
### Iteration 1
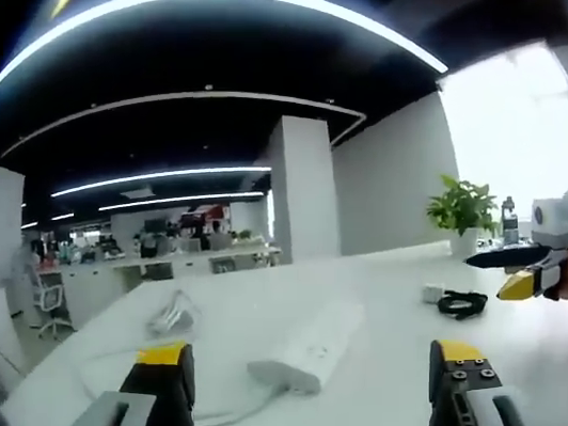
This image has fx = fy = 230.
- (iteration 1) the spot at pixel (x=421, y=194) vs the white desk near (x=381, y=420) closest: the white desk near (x=381, y=420)

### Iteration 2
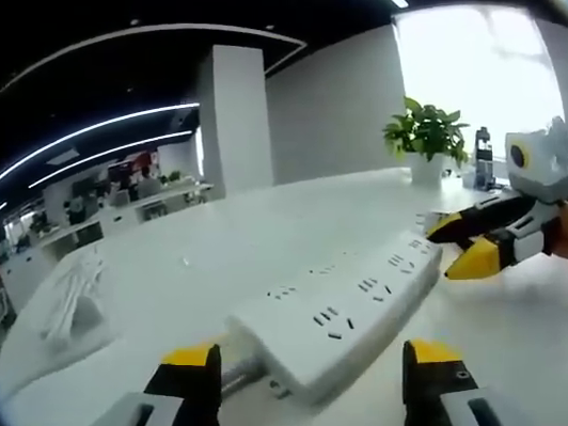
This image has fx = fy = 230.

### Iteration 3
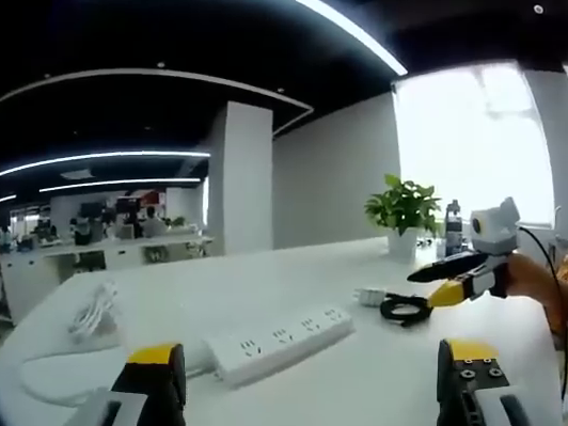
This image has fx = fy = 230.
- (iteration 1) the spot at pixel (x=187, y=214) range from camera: 4.679 m

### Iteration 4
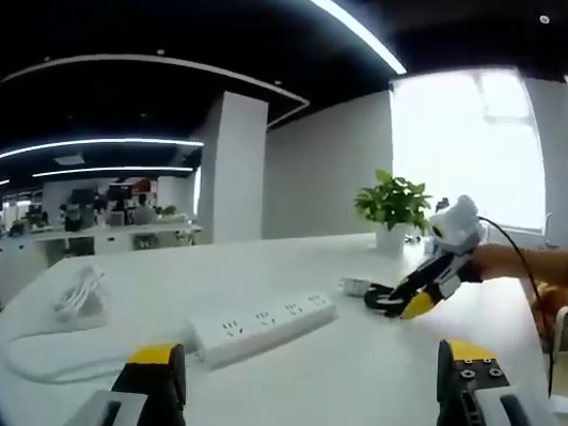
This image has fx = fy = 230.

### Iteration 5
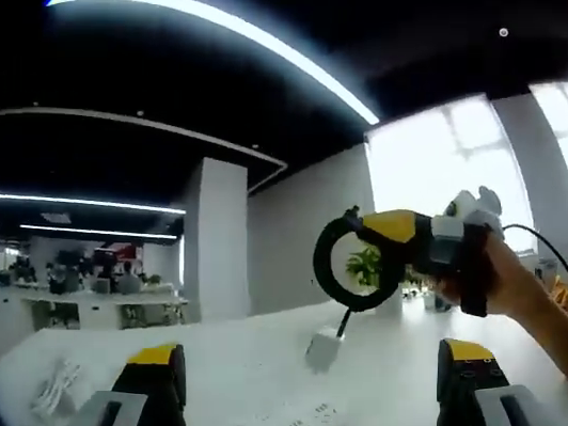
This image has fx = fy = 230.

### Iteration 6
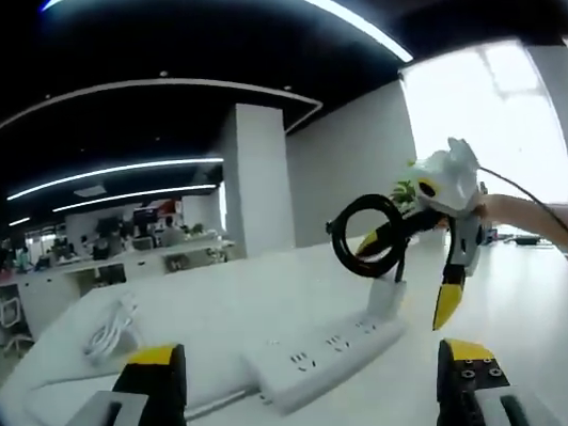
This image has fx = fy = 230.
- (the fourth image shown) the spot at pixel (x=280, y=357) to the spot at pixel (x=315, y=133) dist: 3.438 m
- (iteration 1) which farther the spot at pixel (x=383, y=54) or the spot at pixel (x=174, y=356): the spot at pixel (x=383, y=54)
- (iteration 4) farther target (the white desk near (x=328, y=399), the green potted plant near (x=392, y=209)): the green potted plant
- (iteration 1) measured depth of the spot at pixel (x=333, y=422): 0.123 m
